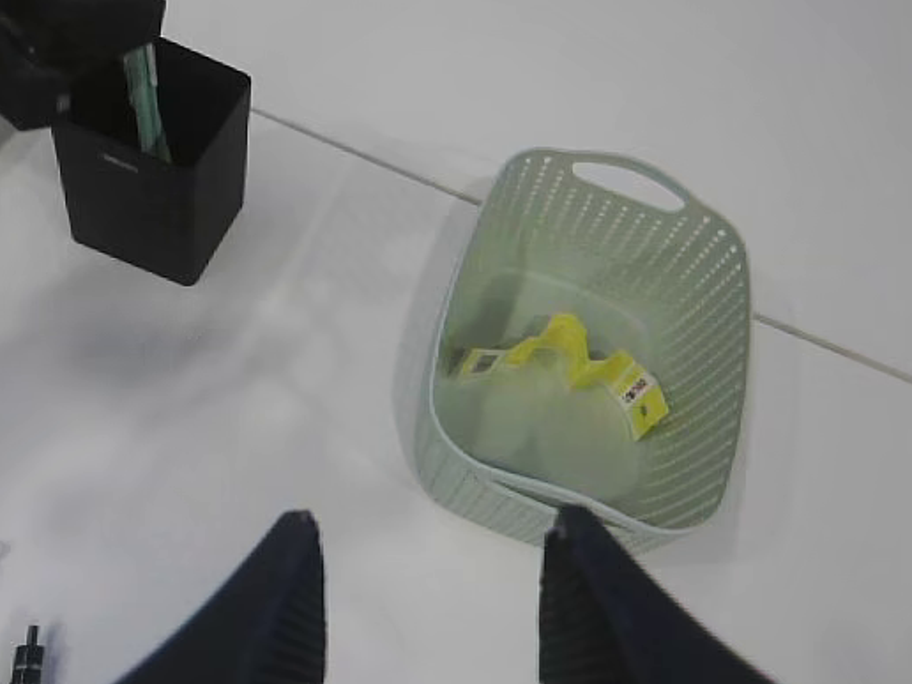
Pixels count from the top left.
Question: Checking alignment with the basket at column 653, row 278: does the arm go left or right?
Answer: Right.

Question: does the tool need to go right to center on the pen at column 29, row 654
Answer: No.

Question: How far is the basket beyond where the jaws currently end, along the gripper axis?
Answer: 40.0 cm.

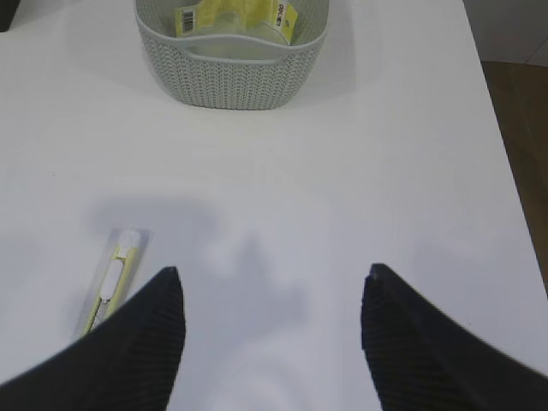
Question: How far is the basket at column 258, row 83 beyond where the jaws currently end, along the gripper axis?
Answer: 24.8 cm.

